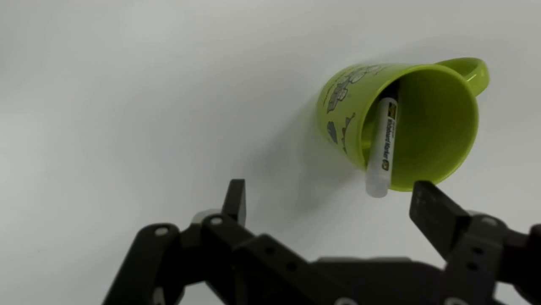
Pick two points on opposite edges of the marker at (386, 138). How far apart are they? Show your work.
True size ≈ 1.4 cm
Endpoints: (373, 137), (394, 140)
Size in the image = √((394 - 373)² + (140 - 137)²) = 21 px
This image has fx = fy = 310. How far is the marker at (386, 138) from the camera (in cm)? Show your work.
Depth = focal length × true size / size in the image = 310 × 1.4 / 21 = 20.7 cm
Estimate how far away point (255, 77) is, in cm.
27.9
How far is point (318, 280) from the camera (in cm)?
7.7
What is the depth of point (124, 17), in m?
0.250
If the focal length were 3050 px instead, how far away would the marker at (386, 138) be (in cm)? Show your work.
Depth = focal length × true size / size in the image = 3050 × 1.4 / 21 = 203.3 cm
